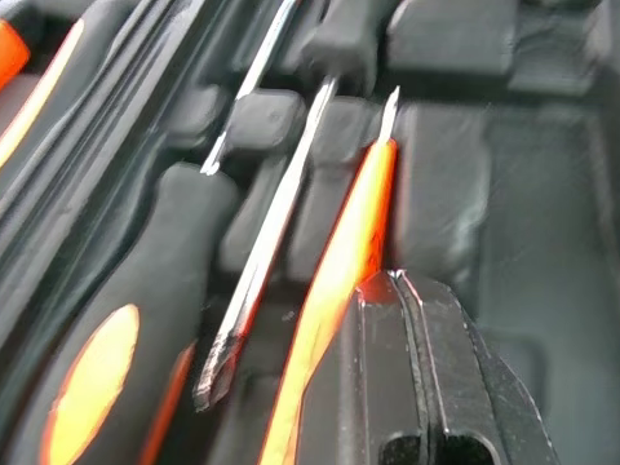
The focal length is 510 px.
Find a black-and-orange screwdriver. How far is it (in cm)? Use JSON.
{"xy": [87, 444], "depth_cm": 8.6}
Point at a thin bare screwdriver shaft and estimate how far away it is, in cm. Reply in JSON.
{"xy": [218, 370], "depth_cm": 9.6}
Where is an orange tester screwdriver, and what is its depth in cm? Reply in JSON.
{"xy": [353, 253], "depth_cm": 10.2}
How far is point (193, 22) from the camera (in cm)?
14.2
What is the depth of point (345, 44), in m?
0.14
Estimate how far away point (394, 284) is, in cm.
8.7
